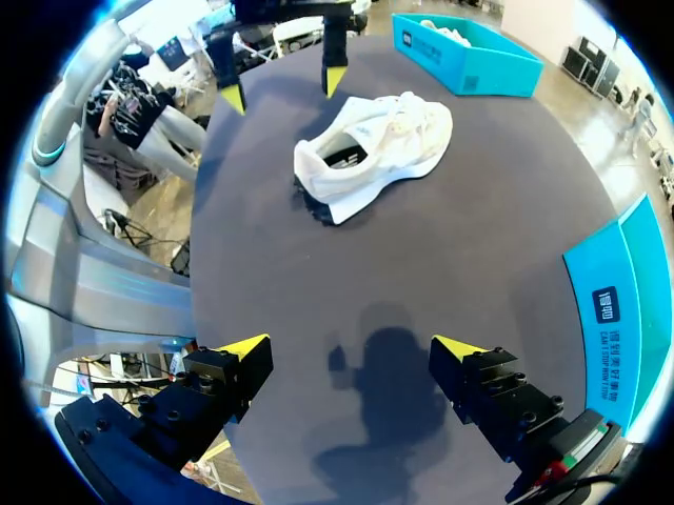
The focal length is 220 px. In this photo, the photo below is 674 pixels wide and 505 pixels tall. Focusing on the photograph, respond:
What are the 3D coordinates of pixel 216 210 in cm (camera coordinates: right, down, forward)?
(-26.6, -9.4, 37.0)

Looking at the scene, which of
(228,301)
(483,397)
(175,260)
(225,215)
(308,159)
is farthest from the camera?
(175,260)

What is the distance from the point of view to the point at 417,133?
260mm

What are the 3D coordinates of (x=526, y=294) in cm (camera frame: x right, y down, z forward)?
(25.4, 5.2, 24.7)

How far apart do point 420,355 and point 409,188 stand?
0.238 meters

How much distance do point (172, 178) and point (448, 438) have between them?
2686 mm

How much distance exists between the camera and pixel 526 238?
10.54 inches

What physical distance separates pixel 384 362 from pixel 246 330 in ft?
0.673

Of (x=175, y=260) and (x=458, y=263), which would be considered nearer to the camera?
(x=458, y=263)

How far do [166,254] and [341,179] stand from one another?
186.0cm

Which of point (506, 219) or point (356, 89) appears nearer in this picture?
point (506, 219)

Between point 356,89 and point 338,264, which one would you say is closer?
point 338,264

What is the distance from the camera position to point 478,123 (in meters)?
0.340

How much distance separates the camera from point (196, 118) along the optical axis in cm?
163.2

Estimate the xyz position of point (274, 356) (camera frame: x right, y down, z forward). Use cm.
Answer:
(-11.0, 13.9, 27.9)

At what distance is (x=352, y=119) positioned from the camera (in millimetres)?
260

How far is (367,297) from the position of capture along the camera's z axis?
0.284 metres

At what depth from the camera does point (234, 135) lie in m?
0.435

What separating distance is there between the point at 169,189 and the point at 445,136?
2426 mm

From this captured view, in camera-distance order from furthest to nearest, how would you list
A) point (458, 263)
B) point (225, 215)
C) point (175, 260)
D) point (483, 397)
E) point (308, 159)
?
point (175, 260) > point (225, 215) > point (458, 263) > point (308, 159) > point (483, 397)

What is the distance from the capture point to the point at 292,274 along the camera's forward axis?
1.014 ft

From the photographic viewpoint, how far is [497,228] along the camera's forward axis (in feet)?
0.919

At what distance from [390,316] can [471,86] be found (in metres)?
0.527
